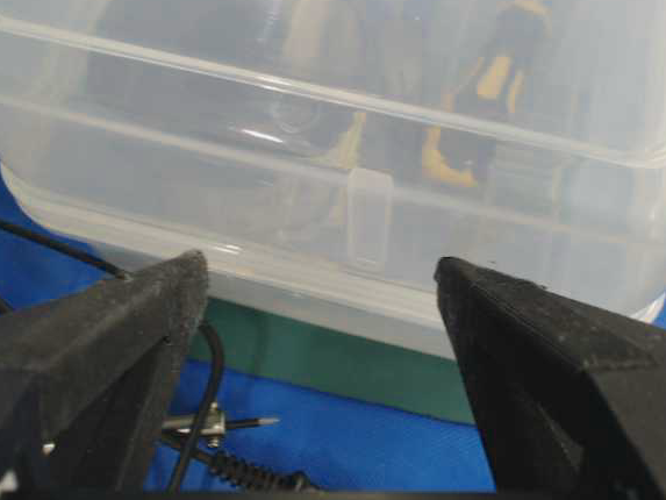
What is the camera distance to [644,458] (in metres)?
0.083

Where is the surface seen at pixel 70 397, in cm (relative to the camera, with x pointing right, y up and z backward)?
(-3.5, -1.9, -9.7)

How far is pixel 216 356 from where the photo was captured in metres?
0.258

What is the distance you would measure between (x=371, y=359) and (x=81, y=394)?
0.581ft

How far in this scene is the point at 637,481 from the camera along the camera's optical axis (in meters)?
0.085

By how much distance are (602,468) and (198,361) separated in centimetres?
20.4

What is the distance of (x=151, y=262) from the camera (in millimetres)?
227

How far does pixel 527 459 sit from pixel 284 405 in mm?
153

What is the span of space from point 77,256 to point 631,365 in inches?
8.95

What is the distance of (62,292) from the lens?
11.07 inches

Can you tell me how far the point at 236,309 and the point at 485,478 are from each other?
107mm

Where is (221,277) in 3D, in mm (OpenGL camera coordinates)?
(-33, -8, -217)

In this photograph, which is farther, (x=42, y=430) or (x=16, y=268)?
(x=16, y=268)

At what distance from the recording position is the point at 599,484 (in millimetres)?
88

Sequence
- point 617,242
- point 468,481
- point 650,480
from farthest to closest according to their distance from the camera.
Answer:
point 468,481
point 617,242
point 650,480

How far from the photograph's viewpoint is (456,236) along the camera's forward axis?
0.176 meters

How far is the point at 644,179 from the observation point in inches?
5.79

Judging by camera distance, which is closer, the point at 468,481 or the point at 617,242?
the point at 617,242

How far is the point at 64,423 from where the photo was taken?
9.7cm

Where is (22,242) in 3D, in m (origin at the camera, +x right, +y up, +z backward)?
(-0.123, 0.003, -0.289)

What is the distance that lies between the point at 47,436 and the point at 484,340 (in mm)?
76

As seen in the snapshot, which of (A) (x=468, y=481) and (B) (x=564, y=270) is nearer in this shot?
(B) (x=564, y=270)

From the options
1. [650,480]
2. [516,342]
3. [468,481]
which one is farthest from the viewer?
[468,481]
